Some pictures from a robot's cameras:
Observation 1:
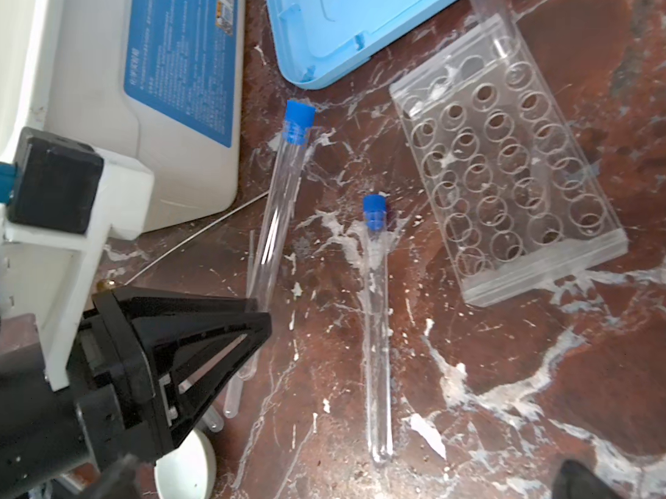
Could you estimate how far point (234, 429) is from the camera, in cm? It's 33.3 centimeters away.
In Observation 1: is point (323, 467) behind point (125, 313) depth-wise Yes
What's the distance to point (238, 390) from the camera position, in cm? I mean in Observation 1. Point (238, 390) sits about 33.4 centimeters away.
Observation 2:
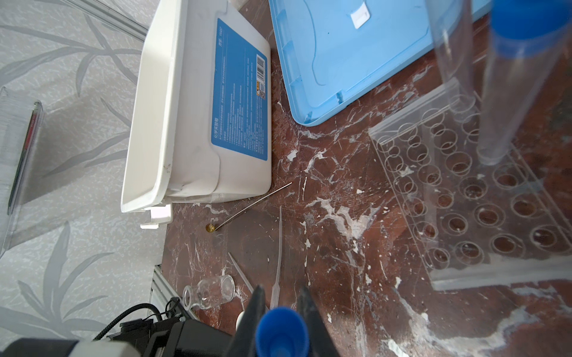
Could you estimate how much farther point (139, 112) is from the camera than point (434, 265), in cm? 21.5 centimeters.
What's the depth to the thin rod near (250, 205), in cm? Somewhere near 36.4 centimeters.
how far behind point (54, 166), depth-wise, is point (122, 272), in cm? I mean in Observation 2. Around 10.9 centimeters, I think.
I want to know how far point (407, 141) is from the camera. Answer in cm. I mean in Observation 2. Around 19.8 centimeters.
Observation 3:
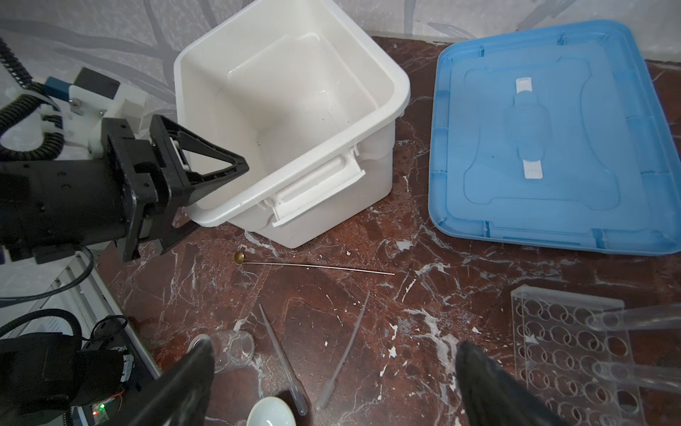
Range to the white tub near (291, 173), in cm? Around 20.9 centimeters.
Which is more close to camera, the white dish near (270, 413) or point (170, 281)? The white dish near (270, 413), by the look of it.
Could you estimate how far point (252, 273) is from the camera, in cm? 38.4 centimeters.
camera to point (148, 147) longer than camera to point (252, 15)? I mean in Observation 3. No
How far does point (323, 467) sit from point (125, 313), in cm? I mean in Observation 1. Straight line: 16.3 centimeters.
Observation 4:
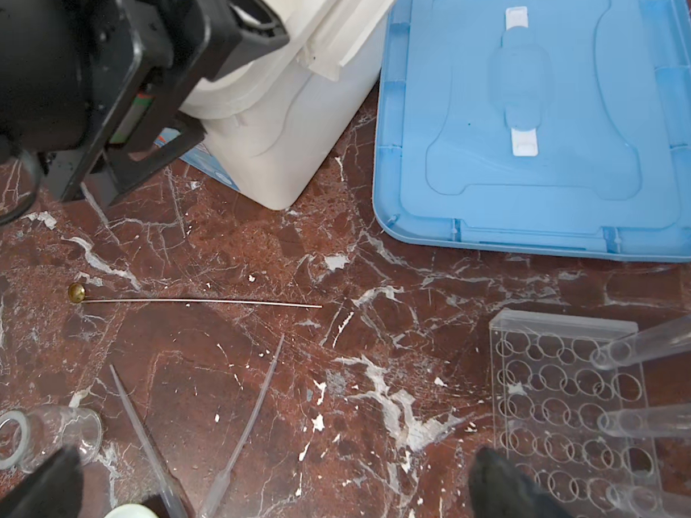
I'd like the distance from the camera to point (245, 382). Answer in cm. Estimated at 31.4 centimeters.
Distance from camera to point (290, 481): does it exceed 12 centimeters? Yes
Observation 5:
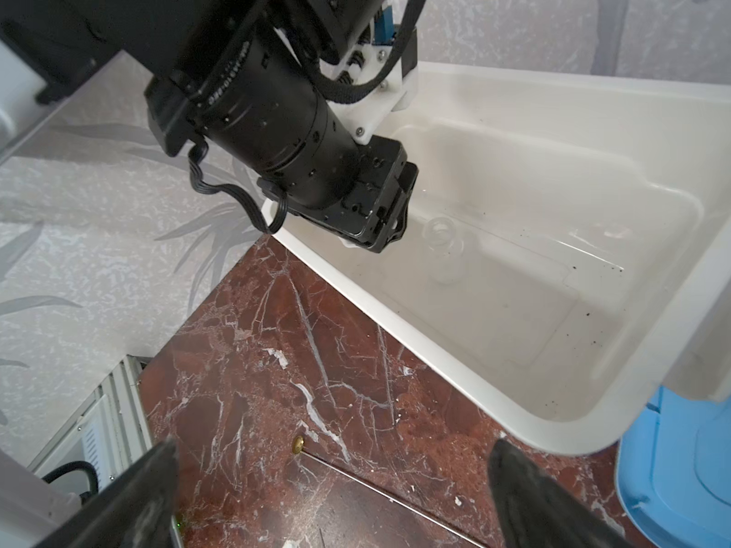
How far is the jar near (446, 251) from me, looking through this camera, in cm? Somewhere near 42.5 centimeters.
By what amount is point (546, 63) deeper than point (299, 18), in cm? Something like 31.2 centimeters.
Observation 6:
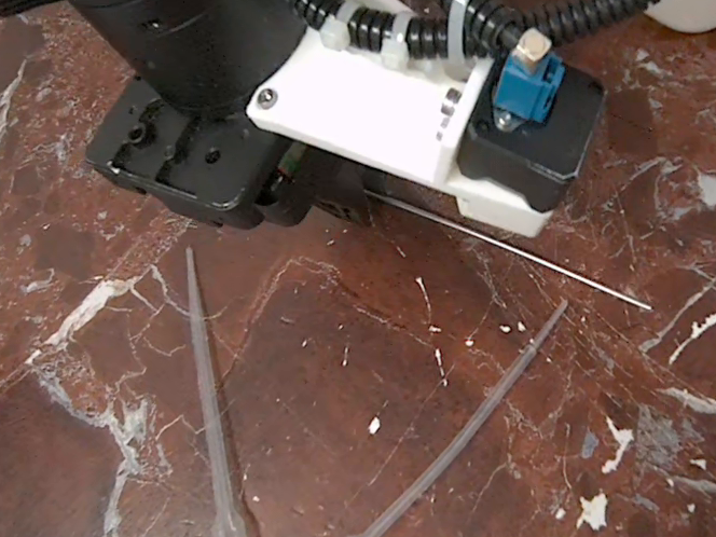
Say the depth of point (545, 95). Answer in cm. Maybe 17.9 centimeters.
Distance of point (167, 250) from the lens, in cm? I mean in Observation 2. About 65.3 centimeters from the camera.
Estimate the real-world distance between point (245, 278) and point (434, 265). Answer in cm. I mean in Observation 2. Estimated: 27.5 centimeters.
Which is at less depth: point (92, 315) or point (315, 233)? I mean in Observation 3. Point (315, 233) sits closer.
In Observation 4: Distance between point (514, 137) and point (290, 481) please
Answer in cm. ~32.5 centimeters
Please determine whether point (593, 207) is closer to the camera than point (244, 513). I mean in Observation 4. No
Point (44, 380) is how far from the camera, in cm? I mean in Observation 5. The camera is 48.3 centimeters from point (44, 380).
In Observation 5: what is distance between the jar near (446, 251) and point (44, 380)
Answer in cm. Close to 70.7 centimeters.
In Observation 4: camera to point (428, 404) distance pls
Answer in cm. 30.3 centimeters.
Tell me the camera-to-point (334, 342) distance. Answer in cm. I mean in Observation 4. Point (334, 342) sits about 32.1 centimeters away.
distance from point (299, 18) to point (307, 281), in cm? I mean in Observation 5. approx 38.4 centimeters
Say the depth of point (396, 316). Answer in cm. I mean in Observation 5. Estimated at 21.9 centimeters.
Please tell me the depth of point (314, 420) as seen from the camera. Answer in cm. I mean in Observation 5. Depth: 38.4 centimeters.
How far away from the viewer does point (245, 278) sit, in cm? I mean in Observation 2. 34.8 centimeters.
